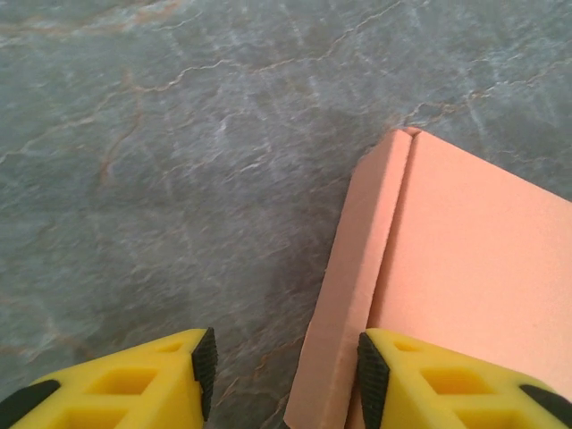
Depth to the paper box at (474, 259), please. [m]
About 0.129 meters.
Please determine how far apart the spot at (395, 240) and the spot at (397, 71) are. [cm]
Roughly 10.4 centimeters.
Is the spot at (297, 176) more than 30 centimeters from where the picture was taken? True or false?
False.
